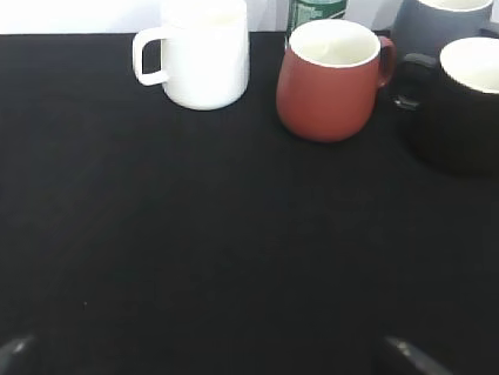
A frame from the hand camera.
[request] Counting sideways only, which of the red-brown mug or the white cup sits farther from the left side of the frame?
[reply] The red-brown mug
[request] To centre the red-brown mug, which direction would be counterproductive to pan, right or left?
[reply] Left
